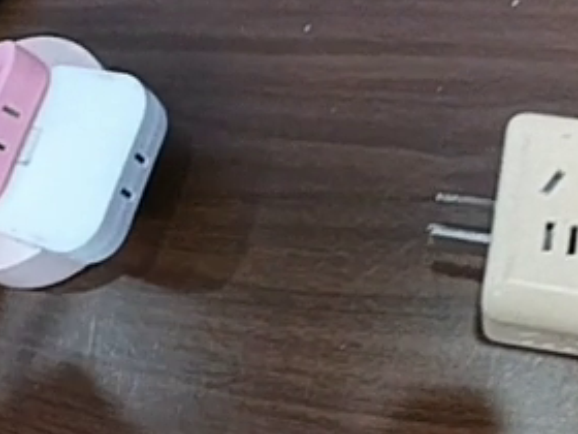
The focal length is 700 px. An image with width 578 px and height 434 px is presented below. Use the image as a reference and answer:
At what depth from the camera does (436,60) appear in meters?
0.252

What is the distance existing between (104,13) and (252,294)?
153 mm

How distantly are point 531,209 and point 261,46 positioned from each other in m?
0.144

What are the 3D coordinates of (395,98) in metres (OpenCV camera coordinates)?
(0.039, -0.043, 0.252)

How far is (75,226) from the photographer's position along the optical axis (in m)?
0.208

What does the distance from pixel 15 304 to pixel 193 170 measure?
0.303ft

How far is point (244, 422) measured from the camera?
23.1 cm

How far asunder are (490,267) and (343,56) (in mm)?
122

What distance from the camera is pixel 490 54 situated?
24.7 cm

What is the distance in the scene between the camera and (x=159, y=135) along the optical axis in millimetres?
231

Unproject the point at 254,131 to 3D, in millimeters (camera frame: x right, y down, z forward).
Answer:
(-13, -32, 263)

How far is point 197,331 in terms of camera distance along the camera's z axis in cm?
24.5

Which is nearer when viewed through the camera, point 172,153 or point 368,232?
point 368,232

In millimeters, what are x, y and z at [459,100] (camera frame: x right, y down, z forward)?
(61, -42, 244)

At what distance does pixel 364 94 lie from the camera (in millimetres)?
255

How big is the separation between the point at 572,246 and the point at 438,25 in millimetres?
123

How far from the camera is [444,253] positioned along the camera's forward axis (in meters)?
0.230

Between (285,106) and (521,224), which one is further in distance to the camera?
(285,106)

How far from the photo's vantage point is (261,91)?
0.268 meters

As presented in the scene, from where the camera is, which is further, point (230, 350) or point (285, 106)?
point (285, 106)

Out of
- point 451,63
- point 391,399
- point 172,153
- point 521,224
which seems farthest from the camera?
point 172,153

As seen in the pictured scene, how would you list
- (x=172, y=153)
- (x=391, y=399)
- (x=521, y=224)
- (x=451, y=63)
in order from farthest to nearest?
(x=172, y=153), (x=451, y=63), (x=391, y=399), (x=521, y=224)
